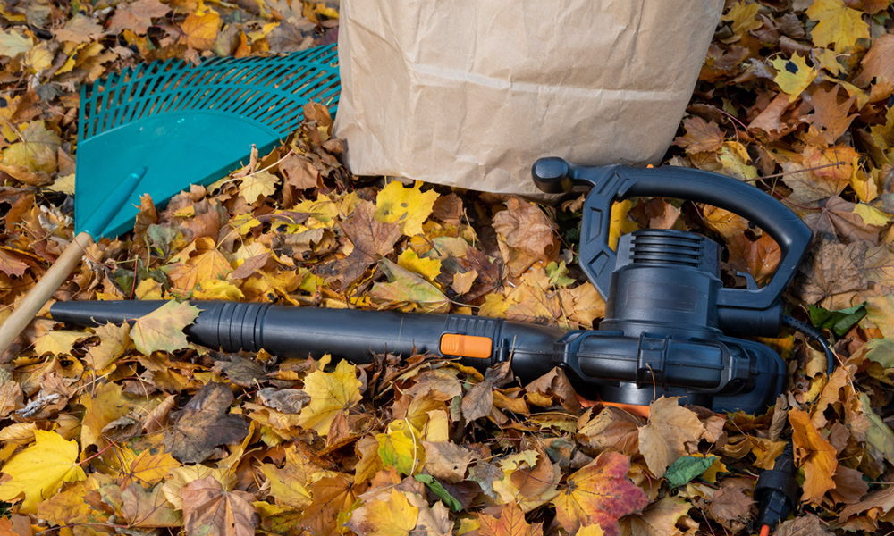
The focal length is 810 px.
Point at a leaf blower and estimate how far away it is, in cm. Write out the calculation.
Pixel: (603, 362)
Opposite edges: (55, 319), (785, 287)
Apparent size = sqrt((785 - 55)^2 + (319 - 287)^2) = 731 px
Physical size: about 82.2 cm
Distance from the camera = focal length * physical size / apparent size = 810 * 82.2 / 731 = 91.1 cm
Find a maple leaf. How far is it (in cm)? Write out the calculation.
Pixel: (813, 456)
Opposite edges: (798, 409), (822, 498)
Apparent size = sqrt((822 - 798)^2 + (498 - 409)^2) = 92 px
Physical size: about 9.2 cm
Distance from the camera = focal length * physical size / apparent size = 810 * 9.2 / 92 = 81.0 cm
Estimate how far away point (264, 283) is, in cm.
107.1
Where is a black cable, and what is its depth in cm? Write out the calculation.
Pixel: (813, 336)
Opposite edges: (786, 314), (834, 369)
Apparent size = sqrt((834 - 786)^2 + (369 - 314)^2) = 73 px
Physical size: about 8.3 cm
Distance from the camera = focal length * physical size / apparent size = 810 * 8.3 / 73 = 92.1 cm
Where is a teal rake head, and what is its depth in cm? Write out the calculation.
Pixel: (190, 121)
Opposite edges: (76, 170), (337, 66)
Apparent size = sqrt((337 - 76)^2 + (170 - 66)^2) = 281 px
Physical size: about 43.0 cm
Distance from the camera = focal length * physical size / apparent size = 810 * 43.0 / 281 = 124.0 cm
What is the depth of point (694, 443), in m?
0.842
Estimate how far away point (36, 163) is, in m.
1.227
